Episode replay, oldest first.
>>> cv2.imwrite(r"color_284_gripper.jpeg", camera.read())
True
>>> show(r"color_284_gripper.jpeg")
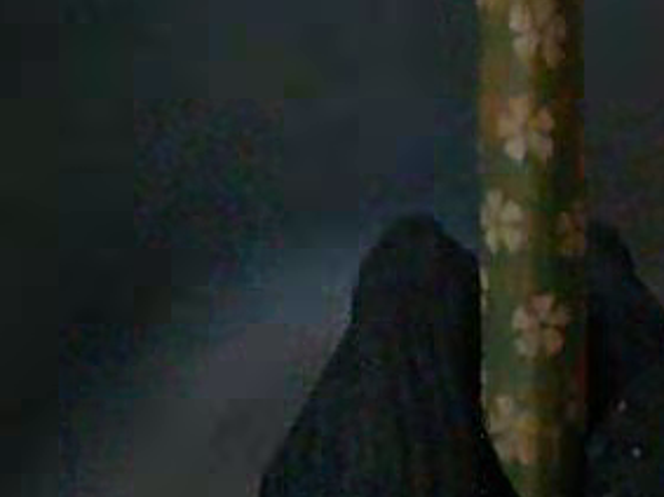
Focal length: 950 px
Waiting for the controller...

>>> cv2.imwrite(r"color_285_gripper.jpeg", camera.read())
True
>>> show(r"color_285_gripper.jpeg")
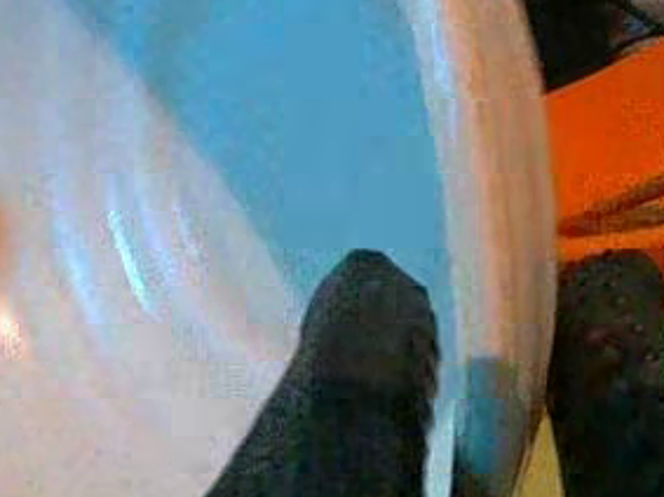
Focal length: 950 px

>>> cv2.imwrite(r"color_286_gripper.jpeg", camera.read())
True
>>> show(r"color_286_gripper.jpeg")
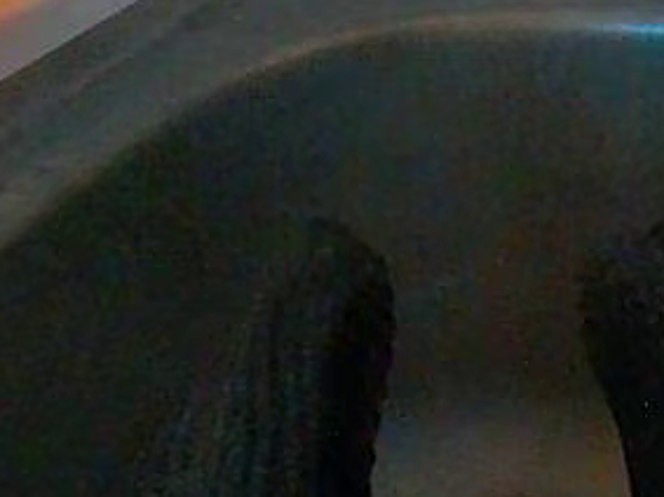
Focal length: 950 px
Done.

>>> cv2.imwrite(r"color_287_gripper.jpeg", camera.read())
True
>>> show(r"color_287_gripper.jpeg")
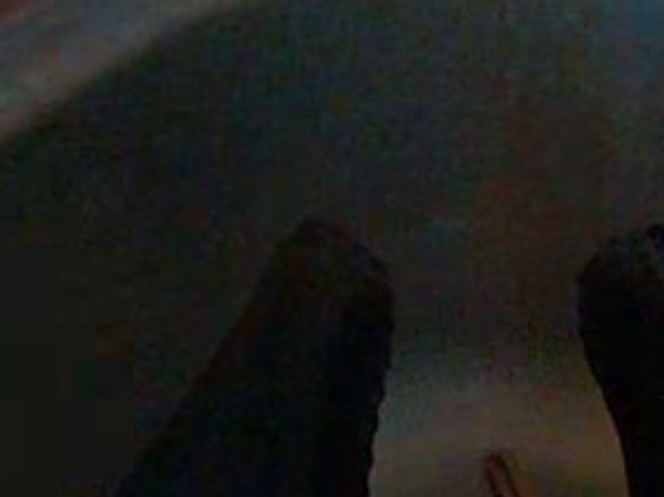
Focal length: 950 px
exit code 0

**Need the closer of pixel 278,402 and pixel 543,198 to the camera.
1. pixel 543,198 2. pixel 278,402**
2

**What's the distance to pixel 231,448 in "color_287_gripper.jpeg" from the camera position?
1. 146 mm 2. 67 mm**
2

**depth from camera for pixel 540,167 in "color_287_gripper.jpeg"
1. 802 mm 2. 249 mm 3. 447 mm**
2

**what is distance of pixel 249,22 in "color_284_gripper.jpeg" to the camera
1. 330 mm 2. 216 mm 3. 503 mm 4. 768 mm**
2

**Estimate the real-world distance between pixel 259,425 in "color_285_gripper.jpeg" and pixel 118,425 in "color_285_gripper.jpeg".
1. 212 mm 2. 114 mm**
2

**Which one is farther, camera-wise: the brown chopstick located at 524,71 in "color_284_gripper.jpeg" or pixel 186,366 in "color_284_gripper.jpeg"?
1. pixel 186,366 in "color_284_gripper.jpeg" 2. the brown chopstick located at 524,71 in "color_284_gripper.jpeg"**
1

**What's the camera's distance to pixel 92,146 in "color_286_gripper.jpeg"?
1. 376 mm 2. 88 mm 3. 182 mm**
3

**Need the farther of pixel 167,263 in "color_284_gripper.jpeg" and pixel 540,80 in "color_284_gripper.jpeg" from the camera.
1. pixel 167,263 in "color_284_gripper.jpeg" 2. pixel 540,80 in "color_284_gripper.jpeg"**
1

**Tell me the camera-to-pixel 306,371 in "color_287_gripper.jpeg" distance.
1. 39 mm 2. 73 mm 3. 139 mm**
2

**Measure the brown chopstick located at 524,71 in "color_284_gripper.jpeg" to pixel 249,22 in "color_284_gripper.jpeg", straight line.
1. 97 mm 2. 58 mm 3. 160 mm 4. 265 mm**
3

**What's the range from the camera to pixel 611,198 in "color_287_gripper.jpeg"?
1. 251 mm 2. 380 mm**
1

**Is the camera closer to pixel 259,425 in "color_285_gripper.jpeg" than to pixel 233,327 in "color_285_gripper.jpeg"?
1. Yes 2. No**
1

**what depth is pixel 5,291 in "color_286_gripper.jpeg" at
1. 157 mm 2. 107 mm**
1

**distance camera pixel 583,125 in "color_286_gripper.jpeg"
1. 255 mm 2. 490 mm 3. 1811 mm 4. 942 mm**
1

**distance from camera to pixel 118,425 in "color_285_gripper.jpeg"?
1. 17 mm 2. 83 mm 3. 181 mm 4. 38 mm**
3

